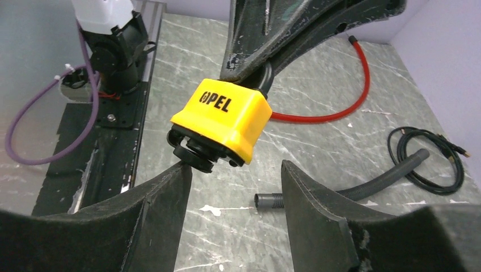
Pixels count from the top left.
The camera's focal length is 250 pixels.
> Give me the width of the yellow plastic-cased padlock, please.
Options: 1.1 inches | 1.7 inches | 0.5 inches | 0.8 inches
1.7 inches
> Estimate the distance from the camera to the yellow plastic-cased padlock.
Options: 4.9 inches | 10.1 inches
4.9 inches
